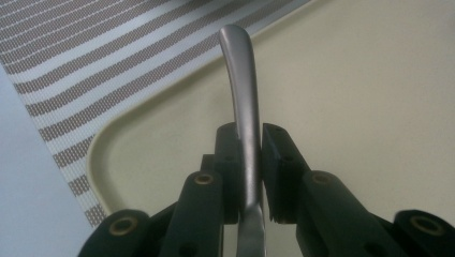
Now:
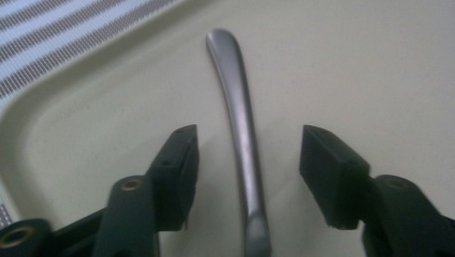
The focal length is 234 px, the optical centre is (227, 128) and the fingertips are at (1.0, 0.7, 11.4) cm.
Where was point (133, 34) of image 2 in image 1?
[184, 81]
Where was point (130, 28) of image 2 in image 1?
[182, 76]
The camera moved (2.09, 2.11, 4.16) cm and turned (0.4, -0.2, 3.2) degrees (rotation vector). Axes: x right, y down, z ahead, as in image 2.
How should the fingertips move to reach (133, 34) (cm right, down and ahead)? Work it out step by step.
Same point in image 1: (184, 81)
Lens distortion: small
With the camera's turn undone = (184, 81) rotated by (-0.4, 0.2, -3.2) degrees = (182, 85)
Parallax in y = 85 - 34 = 51 px
Pixels from centre = 85 - 128 = -43 px
Depth = (focal length × move down - pixels from centre × move ahead) / parallax = (234 × 2.11 - (-43) × 4.16) / 51 = (493.74 - (-178.88)) / 51 = 672.62 / 51 = 13.2 cm
Right of the camera = (x - centre x) × depth / focal length = (133 - 227) × 13.2 / 234 = -5.3 cm
Down from the camera = (y - centre y) × depth / focal length = (34 - 128) × 13.2 / 234 = -5.3 cm
Offset = (right, down, depth) - fingertips = (-5.3, -5.3, 13.2) - (1.0, 0.7, 11.4) = (-6.3, -6.0, 1.8) cm
If I closed now, would that point be between the fingertips? no
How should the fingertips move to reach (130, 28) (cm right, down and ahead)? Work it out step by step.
Same point in image 1: (182, 76)
Lens distortion: small
With the camera's turn undone = (182, 76) rotated by (-0.4, 0.2, -3.2) degrees = (180, 80)
Parallax in y = 80 - 28 = 52 px
Pixels from centre = 80 - 128 = -48 px
Depth = (focal length × move down - pixels from centre × move ahead) / parallax = (234 × 2.11 - (-48) × 4.16) / 52 = (493.74 - (-199.68)) / 52 = 693.42 / 52 = 13.3 cm
Right of the camera = (x - centre x) × depth / focal length = (130 - 227) × 13.3 / 234 = -5.5 cm
Down from the camera = (y - centre y) × depth / focal length = (28 - 128) × 13.3 / 234 = -5.7 cm
Offset = (right, down, depth) - fingertips = (-5.5, -5.7, 13.3) - (1.0, 0.7, 11.4) = (-6.5, -6.4, 1.9) cm
If I closed now, would that point be between the fingertips? no
